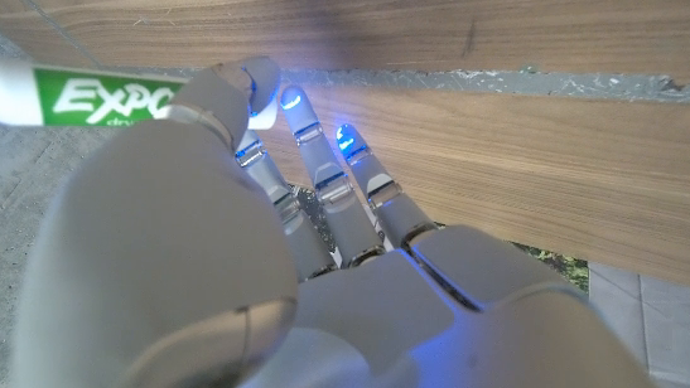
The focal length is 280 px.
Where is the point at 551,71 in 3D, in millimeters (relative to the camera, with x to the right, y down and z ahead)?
(134, -74, 201)

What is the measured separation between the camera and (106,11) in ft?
0.985

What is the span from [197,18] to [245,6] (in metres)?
0.066

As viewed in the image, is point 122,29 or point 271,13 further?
point 122,29

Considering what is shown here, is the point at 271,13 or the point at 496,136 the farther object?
the point at 496,136

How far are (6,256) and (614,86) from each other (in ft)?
3.063

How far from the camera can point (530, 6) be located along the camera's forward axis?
0.572 ft

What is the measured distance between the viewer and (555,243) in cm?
38.4

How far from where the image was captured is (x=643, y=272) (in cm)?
36.8

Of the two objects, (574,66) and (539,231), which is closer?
(574,66)

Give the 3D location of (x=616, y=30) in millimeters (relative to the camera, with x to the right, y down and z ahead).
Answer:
(146, -81, 172)

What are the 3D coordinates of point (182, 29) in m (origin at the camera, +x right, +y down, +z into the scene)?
(-0.172, -0.159, 0.284)

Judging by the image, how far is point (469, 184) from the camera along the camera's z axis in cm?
34.0

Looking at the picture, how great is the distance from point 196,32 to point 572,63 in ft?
1.043

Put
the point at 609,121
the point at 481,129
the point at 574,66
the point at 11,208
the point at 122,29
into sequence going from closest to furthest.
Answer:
the point at 574,66 < the point at 609,121 < the point at 481,129 < the point at 122,29 < the point at 11,208

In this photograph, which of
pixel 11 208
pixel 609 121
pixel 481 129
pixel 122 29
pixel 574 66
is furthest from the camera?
pixel 11 208

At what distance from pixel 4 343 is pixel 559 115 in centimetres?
98.8

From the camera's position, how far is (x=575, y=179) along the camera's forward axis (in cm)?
27.7

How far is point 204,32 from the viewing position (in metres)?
0.277

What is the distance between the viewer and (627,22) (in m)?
0.167

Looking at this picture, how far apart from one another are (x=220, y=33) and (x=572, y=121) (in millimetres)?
308

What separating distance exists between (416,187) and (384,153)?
7.2 centimetres

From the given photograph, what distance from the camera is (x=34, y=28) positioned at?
0.389 m
